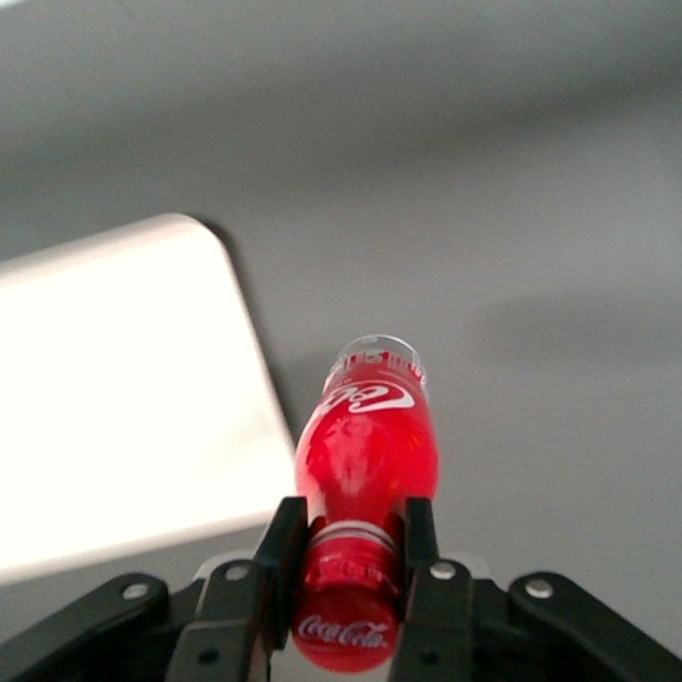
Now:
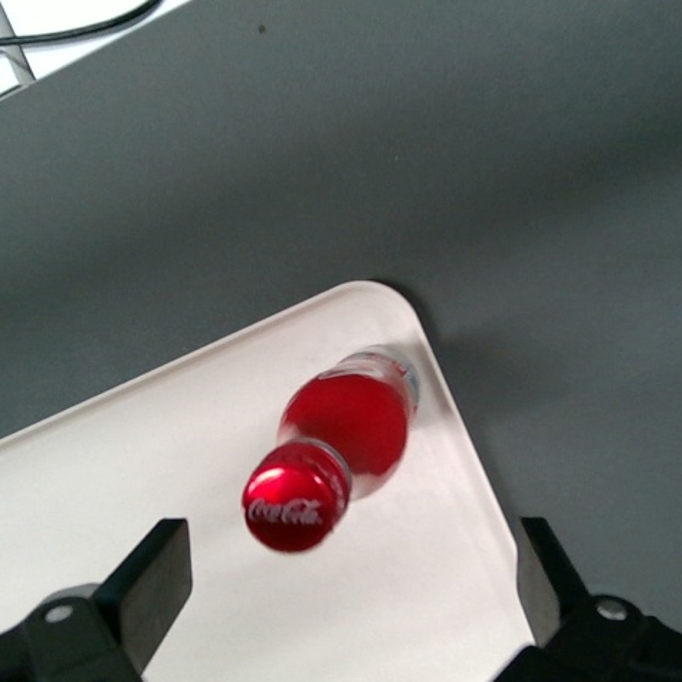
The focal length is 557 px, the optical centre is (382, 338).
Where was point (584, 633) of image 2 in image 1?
on the gripper
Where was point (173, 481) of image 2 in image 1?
[53, 359]
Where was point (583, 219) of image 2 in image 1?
[364, 206]
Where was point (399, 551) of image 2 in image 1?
[214, 426]
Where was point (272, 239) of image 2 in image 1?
[136, 189]
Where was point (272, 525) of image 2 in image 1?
moved
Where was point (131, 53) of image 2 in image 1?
[30, 23]
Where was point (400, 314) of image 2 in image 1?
[226, 258]
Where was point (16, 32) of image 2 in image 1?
out of view
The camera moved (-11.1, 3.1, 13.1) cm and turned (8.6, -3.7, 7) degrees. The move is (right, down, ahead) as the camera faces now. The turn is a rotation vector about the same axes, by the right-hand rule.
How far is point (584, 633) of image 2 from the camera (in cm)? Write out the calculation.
In image 1: it moves with the camera, so can't triangulate
Depth by eye: about 8.8 cm
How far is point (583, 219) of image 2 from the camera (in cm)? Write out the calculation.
In image 1: (364, 206)
Lens distortion: small
Without the rotation = (364, 206) rotated by (-8.6, 3.7, -7) degrees = (389, 293)
Shift in x = 389 - 583 = -194 px
Pixels from centre = 389 - 382 = 7 px
Depth = (focal length * move right - pixels from centre * move ahead) / shift = (557 * (-11.1) - 7 * 13.1) / (-194) = (-6182.7 - 91.7) / (-194) = -6274.4 / (-194) = 32.3 cm
